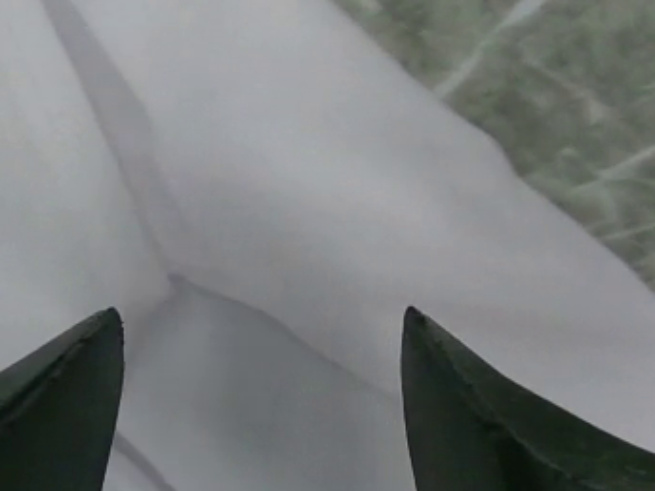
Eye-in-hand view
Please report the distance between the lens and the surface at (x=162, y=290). About 19.7 cm from the camera.
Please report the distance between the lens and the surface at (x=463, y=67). About 21.4 cm from the camera.
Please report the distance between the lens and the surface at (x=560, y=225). About 23.0 cm from the camera.
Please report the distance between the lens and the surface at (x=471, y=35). About 21.2 cm from the camera.
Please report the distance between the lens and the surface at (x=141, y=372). About 20.1 cm from the camera.
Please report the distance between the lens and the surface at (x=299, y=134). About 20.0 cm from the camera.
